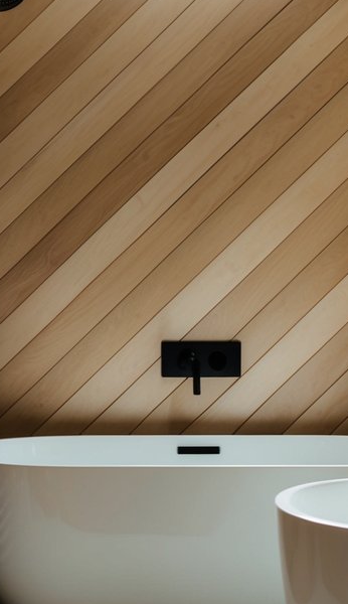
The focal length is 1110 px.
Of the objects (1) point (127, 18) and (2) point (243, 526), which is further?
(1) point (127, 18)

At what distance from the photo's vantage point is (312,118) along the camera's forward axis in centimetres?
371

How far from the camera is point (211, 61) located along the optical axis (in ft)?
12.1

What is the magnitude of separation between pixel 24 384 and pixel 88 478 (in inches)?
32.4

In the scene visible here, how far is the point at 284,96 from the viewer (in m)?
3.71

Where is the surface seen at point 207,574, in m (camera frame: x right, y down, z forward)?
(0.09, 0.72, 3.00)

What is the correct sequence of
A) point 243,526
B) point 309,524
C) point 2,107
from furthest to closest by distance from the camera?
point 2,107 > point 243,526 > point 309,524

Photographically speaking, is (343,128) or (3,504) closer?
(3,504)

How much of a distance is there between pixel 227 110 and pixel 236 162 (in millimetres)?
179

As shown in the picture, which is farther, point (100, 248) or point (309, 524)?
point (100, 248)

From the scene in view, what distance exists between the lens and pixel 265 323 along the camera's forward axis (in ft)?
12.2

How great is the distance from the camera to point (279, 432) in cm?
373

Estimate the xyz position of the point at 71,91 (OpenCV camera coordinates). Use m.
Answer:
(-0.34, -0.71, 3.70)

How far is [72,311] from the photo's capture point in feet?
12.2

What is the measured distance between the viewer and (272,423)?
147 inches

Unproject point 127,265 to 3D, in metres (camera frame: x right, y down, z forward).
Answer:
(-0.16, -0.12, 3.71)

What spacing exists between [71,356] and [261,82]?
1.12 meters

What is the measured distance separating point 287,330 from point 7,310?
937mm

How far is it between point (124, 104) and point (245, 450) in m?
1.21

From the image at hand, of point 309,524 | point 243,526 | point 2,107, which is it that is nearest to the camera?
point 309,524

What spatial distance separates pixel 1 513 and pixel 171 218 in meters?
1.17

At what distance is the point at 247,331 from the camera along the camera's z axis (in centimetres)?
372

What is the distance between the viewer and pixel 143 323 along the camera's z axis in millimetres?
3715
